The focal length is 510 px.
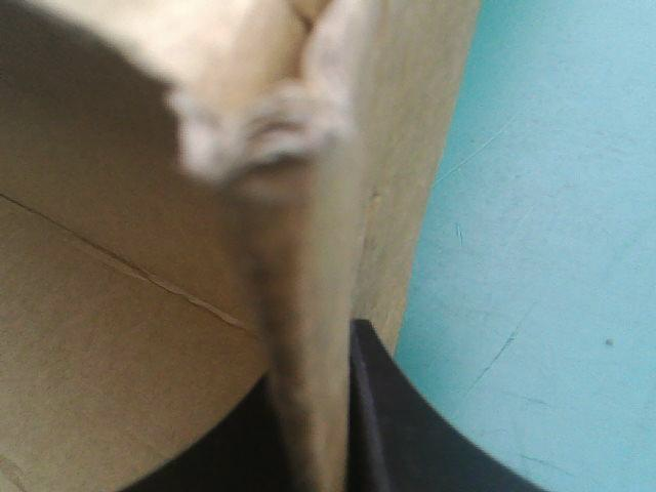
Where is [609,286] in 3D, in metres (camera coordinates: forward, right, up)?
(0.216, 0.119, -0.027)

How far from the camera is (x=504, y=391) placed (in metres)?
0.204

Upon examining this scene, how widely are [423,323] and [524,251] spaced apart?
2.24 inches

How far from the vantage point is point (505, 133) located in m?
0.265

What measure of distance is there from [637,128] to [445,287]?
4.92 inches

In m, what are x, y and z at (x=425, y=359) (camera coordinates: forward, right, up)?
(0.217, 0.042, -0.059)

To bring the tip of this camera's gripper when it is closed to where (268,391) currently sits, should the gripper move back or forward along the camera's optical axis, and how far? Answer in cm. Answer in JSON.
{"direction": "back", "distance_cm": 3.6}

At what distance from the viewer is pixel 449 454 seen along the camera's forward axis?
0.068 metres

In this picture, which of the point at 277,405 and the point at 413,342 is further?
the point at 413,342

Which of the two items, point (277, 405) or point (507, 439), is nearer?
point (277, 405)

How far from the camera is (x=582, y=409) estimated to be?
0.196 m

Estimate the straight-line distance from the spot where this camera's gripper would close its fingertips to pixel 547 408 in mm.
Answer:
120

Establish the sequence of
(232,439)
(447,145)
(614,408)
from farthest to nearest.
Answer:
(447,145)
(614,408)
(232,439)

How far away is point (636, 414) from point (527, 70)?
18.0cm

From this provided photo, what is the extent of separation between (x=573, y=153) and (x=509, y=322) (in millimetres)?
94

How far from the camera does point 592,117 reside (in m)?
0.259

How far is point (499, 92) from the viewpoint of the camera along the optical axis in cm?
27.8

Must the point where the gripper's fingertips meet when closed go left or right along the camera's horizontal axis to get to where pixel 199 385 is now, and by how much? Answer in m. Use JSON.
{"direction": "left", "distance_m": 0.052}

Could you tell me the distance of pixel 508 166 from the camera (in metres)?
0.255

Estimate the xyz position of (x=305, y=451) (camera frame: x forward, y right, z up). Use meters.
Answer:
(0.070, -0.003, -0.032)

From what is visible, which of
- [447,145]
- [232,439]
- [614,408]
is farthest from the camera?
[447,145]

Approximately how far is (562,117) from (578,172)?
35mm

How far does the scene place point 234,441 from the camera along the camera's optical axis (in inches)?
2.78

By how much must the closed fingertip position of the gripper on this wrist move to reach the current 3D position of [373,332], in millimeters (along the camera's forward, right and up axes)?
(-12, 9, 8)

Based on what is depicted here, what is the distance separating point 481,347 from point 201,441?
167mm

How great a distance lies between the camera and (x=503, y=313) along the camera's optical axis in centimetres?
22.0
